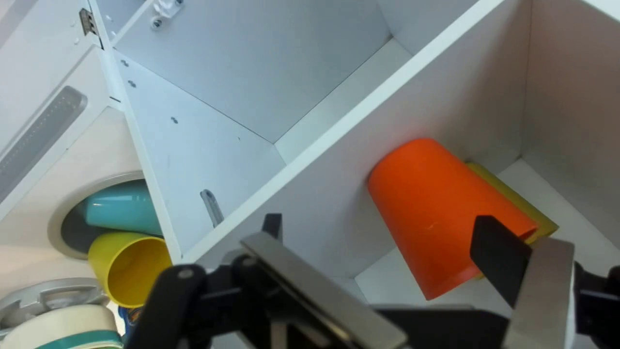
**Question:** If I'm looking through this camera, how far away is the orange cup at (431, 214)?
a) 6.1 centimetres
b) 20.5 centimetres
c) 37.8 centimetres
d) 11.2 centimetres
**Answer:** b

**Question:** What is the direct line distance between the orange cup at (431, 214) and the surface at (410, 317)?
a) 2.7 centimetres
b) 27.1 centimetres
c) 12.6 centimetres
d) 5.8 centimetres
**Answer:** c

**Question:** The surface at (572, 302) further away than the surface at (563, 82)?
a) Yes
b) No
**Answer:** b

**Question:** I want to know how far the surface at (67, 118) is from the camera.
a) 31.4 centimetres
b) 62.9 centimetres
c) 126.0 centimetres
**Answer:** a

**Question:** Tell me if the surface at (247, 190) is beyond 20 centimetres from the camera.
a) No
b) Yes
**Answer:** b

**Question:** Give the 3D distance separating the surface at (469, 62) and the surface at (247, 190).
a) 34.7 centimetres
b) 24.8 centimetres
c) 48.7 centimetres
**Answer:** b

